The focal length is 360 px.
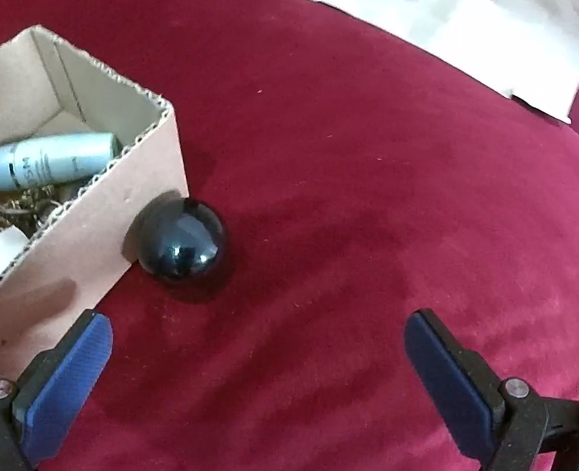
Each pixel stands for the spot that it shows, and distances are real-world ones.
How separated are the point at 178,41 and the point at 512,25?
28.0 centimetres

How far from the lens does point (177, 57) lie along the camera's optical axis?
21.8cm

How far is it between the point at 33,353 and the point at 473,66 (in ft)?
1.157

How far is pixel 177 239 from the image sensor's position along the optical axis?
0.128 m

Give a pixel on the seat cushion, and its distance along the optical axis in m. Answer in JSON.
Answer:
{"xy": [412, 213], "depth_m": 0.187}

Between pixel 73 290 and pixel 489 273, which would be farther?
pixel 489 273

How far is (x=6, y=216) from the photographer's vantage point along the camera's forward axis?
0.425ft

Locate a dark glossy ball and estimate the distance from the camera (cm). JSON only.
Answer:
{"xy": [183, 248], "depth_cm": 12.7}

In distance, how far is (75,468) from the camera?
11.5 cm

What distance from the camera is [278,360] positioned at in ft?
0.494

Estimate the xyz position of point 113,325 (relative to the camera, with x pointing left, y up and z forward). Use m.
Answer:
(0.080, -0.043, 0.146)

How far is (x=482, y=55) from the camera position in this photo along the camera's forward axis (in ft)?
0.803

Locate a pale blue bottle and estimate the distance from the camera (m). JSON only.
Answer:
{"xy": [40, 161], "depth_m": 0.141}

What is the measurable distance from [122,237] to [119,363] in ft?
0.190

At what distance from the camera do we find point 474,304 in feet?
0.555

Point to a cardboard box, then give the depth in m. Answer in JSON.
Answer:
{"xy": [128, 225], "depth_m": 0.131}

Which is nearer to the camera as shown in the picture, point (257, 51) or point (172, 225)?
point (172, 225)

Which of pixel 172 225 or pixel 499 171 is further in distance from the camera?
pixel 499 171

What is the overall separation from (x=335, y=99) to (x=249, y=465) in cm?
20.9

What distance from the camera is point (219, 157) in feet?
0.616

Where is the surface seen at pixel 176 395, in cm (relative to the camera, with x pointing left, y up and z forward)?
(4.7, -7.0, 13.8)
